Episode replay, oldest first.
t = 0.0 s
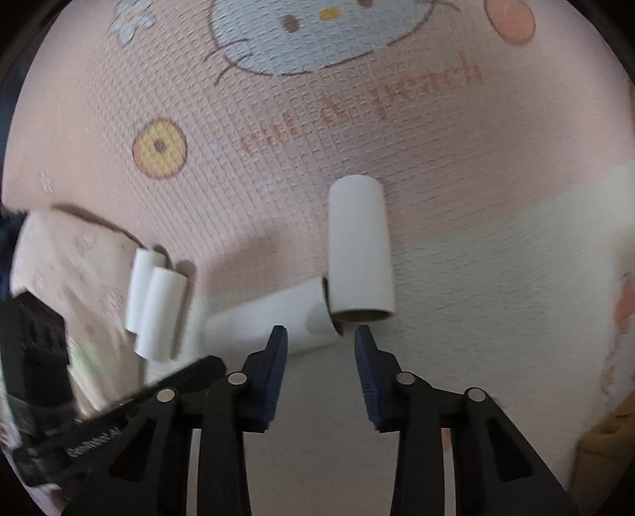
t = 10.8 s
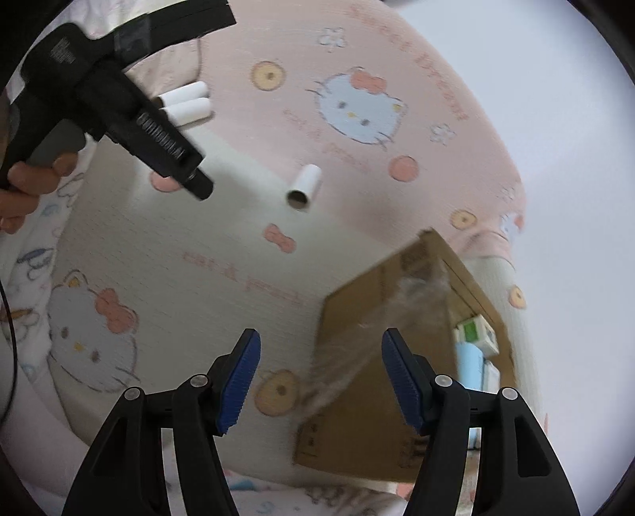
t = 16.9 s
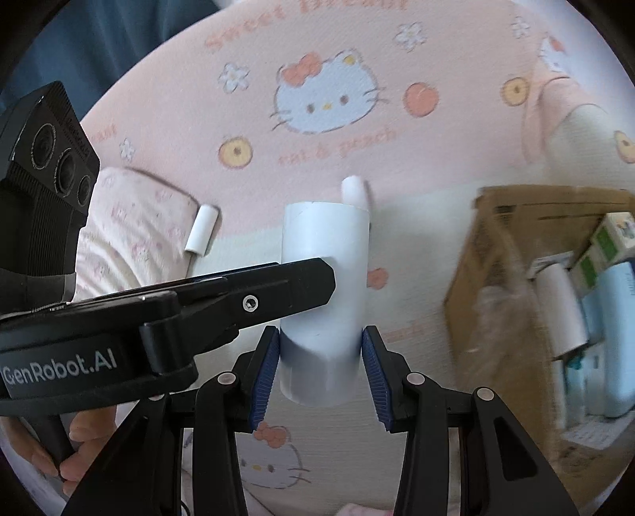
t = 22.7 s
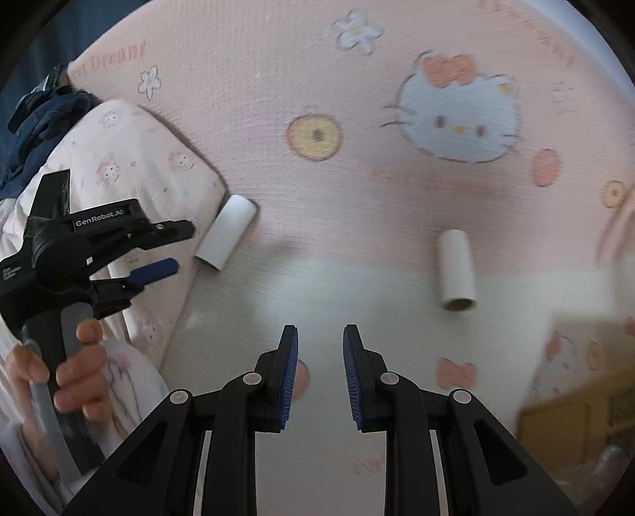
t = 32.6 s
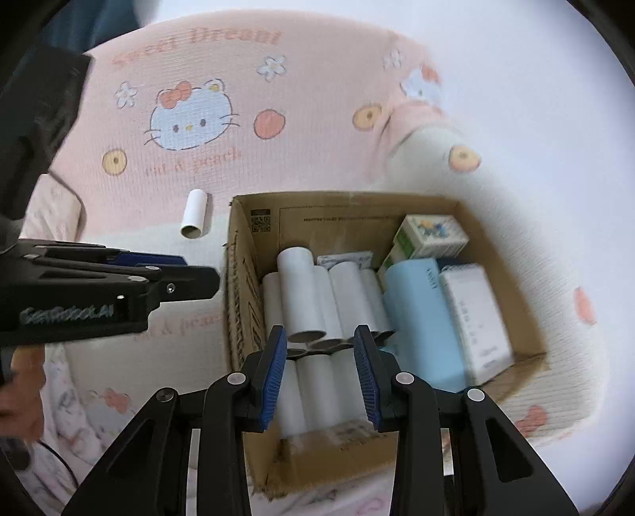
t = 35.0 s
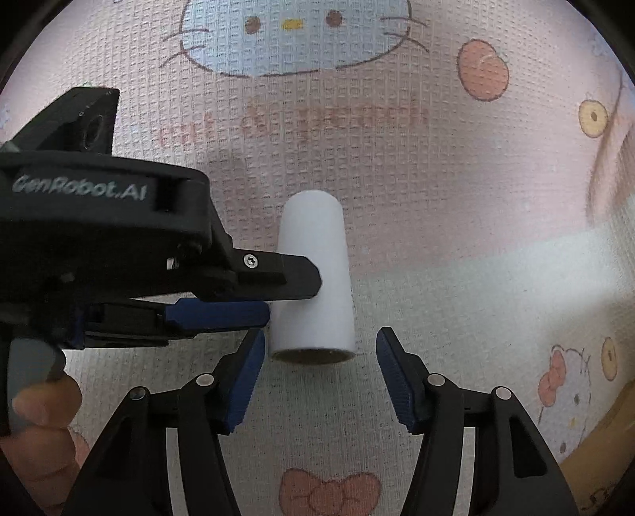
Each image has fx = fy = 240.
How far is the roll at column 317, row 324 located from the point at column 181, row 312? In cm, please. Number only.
6.3
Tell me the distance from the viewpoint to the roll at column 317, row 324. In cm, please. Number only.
11.6
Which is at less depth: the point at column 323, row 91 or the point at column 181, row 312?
point at column 181, row 312
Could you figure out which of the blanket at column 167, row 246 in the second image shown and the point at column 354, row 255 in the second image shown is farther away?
point at column 354, row 255 in the second image shown
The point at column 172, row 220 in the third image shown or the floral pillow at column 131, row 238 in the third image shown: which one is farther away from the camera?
point at column 172, row 220 in the third image shown
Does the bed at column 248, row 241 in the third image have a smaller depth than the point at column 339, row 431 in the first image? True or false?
false
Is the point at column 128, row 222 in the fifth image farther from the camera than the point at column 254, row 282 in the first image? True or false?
true
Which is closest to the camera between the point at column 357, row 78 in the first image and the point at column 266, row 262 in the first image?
point at column 357, row 78 in the first image
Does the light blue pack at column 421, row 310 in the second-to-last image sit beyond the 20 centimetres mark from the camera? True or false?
true
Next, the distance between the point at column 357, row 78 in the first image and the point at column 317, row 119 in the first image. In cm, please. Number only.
4.8
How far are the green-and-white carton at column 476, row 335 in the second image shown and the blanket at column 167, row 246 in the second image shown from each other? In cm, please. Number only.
46.1
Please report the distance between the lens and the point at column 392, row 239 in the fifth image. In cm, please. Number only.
32.7
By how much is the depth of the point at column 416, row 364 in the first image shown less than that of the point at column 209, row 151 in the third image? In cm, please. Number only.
25.2
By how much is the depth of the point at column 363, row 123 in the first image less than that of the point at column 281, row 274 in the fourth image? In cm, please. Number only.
15.3
